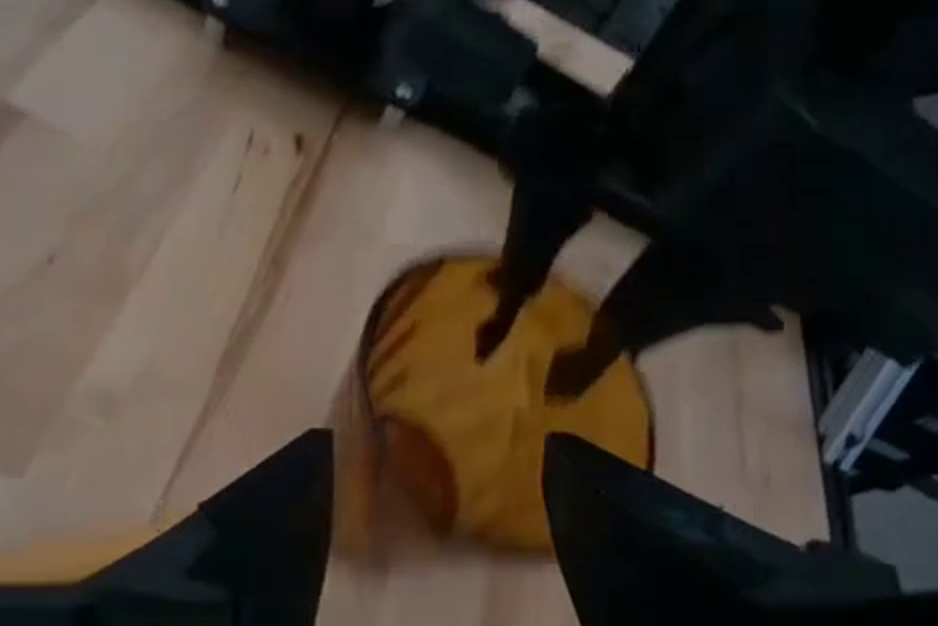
[request] Approach-axis distance from fingertips to the cup at column 505, row 419, please.
[reply] ~109 mm
[request] What's the lateral misalignment of the cup at column 505, row 419 relative to the jaws?
[reply] Right by 30 mm
